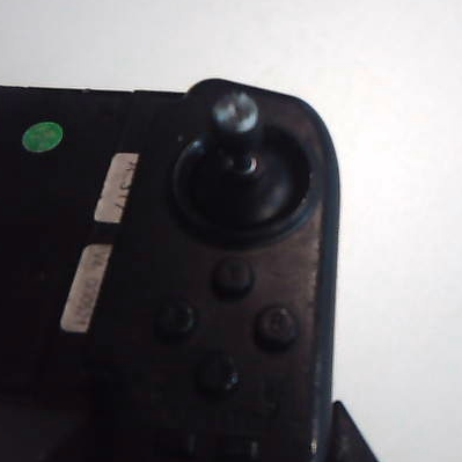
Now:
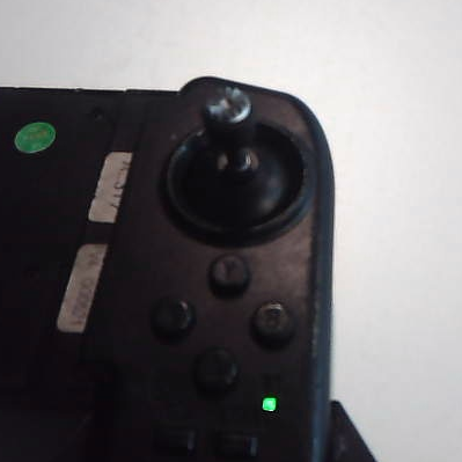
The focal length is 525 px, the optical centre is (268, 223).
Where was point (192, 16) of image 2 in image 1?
[327, 28]
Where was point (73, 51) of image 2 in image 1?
[193, 42]
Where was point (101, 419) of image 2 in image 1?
on the gripper
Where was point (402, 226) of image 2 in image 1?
out of view
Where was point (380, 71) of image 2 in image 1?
out of view
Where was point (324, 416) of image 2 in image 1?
on the gripper
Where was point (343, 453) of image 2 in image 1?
on the gripper
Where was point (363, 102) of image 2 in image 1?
out of view
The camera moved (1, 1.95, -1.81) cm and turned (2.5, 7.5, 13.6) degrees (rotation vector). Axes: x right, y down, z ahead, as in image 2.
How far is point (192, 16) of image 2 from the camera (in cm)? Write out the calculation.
Match in image 1: (327, 28)
Lens distortion: small
Corrected for the turn = (327, 28) rotated by (-2.5, -7.5, -13.6) degrees = (214, 53)
Parallax in y = 53 − 16 = 37 px
Pixels from centre = 53 − 223 = -170 px
Depth = (focal length × move down − pixels from centre × move ahead) ÷ parallax = (525 × 1.95 − (-170) × (-1.81)) ÷ 37 = (1023.75 − 307.7) ÷ 37 = 716.05 ÷ 37 = 19.4 cm
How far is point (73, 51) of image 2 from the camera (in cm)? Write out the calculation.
Match in image 1: (193, 42)
Lens distortion: small
Corrected for the turn = (193, 42) rotated by (-2.5, -7.5, -13.6) degrees = (84, 93)
Parallax in y = 93 − 51 = 42 px
Pixels from centre = 93 − 223 = -130 px
Depth = (focal length × move down − pixels from centre × move ahead) ÷ parallax = (525 × 1.95 − (-130) × (-1.81)) ÷ 42 = (1023.75 − 235.3) ÷ 42 = 788.45 ÷ 42 = 18.8 cm
